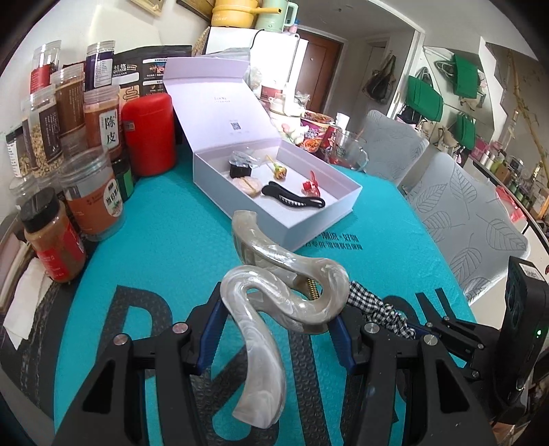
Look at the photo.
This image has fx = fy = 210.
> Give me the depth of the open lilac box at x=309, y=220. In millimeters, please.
The open lilac box at x=309, y=220 lies at roughly 264 mm from the camera.
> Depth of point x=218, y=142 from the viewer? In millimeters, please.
The photo places point x=218, y=142 at a depth of 353 mm.
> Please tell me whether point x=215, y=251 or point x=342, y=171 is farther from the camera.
Of point x=215, y=251 and point x=342, y=171, the one farther from the camera is point x=342, y=171.
